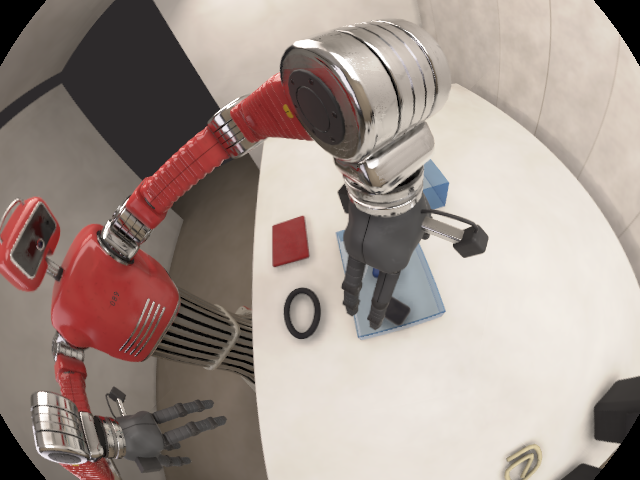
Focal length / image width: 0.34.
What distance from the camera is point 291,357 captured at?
0.447 m

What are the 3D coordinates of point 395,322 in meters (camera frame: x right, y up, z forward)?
(0.152, -0.166, 0.403)

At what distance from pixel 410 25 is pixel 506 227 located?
1.910ft

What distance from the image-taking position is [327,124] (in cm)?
9.2

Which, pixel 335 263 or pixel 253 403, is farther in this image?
pixel 253 403

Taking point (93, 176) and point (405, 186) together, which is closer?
point (405, 186)

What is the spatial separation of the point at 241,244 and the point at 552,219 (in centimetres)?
201.8

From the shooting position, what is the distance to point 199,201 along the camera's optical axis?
8.433ft

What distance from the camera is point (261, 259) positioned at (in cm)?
62.9

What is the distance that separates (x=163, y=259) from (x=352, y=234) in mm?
2538

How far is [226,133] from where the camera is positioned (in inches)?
12.30

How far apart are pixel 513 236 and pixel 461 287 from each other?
0.719 ft

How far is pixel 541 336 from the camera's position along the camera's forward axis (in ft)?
0.884

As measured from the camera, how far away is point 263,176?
2.850ft

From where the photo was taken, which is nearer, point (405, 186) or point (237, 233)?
point (405, 186)

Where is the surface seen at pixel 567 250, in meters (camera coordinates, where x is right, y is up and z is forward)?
(0.674, -0.029, 0.319)

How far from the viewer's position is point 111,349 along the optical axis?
358 millimetres

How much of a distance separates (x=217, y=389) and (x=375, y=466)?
139.3 centimetres

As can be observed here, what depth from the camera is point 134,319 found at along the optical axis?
398mm

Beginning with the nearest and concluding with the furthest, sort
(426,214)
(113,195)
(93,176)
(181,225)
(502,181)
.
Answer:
(426,214) → (502,181) → (93,176) → (113,195) → (181,225)

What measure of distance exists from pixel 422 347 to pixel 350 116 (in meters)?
0.445

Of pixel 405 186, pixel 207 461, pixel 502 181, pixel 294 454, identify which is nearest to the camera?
pixel 405 186

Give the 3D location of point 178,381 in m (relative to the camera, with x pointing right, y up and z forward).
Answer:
(-1.174, -1.174, 1.285)
